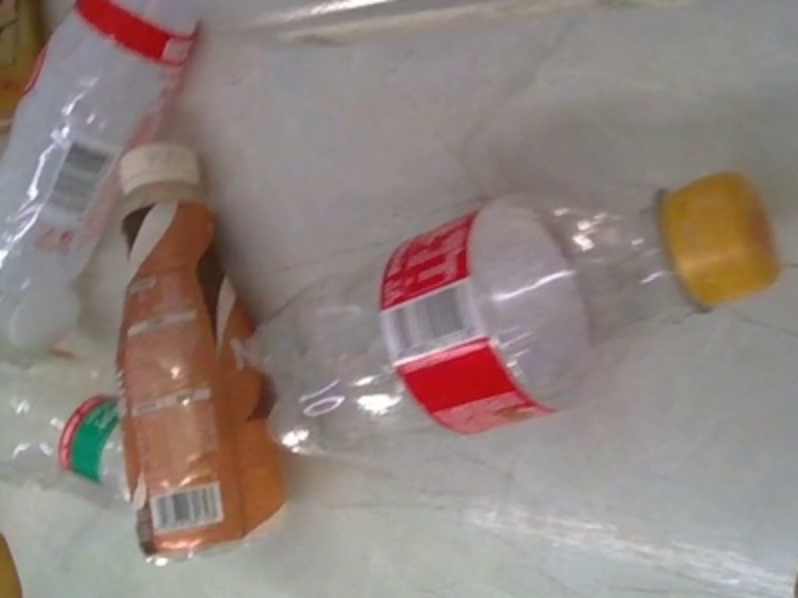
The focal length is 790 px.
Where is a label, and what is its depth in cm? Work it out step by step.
Pixel: (445, 353)
Opposite edges: (417, 237), (486, 429)
Size in the image = sqrt((486 - 417)**2 + (429 - 237)**2) = 204 px
Real size ~ 5.6 cm
Depth = focal length * real size / size in the image = 790 * 5.6 / 204 = 21.7 cm
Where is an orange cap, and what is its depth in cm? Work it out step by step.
Pixel: (715, 223)
Opposite edges: (700, 180), (738, 296)
Size in the image = sqrt((738 - 700)**2 + (296 - 180)**2) = 122 px
Real size ~ 2.8 cm
Depth = focal length * real size / size in the image = 790 * 2.8 / 122 = 18.1 cm
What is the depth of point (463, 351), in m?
0.20
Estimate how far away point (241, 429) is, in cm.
29.8
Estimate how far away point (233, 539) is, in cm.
28.5
